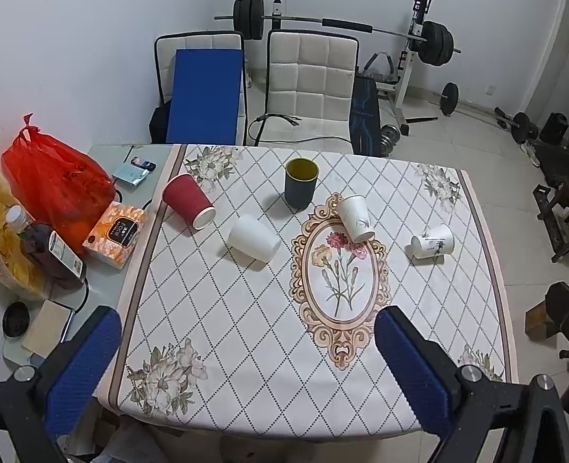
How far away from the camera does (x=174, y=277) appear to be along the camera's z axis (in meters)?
0.626

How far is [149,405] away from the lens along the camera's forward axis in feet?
1.541

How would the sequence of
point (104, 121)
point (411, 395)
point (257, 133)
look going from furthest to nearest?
point (257, 133) → point (104, 121) → point (411, 395)

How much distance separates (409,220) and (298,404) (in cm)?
51.9

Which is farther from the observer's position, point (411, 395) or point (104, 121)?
point (104, 121)

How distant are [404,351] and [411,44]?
8.025 feet

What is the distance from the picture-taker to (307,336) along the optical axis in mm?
581

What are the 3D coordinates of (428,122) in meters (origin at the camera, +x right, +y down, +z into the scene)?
(1.274, -0.908, 2.333)

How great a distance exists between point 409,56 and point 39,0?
2.343 m

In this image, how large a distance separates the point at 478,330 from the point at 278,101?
1284 millimetres

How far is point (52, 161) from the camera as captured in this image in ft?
1.703

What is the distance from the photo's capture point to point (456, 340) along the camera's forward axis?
1.907ft

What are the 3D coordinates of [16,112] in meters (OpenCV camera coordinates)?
(-0.622, -0.276, 0.472)

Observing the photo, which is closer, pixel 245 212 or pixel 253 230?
pixel 253 230

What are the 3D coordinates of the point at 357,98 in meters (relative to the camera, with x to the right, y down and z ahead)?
(0.543, -0.937, 2.018)

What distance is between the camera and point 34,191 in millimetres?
507

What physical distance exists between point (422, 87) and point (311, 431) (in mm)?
2903

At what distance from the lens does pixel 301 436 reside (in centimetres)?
47.2

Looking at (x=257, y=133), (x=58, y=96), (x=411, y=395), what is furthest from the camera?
(x=257, y=133)

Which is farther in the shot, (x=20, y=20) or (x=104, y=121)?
(x=104, y=121)

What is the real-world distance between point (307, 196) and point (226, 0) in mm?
2061

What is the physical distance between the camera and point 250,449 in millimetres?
969

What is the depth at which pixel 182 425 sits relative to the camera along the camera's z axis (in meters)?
0.466
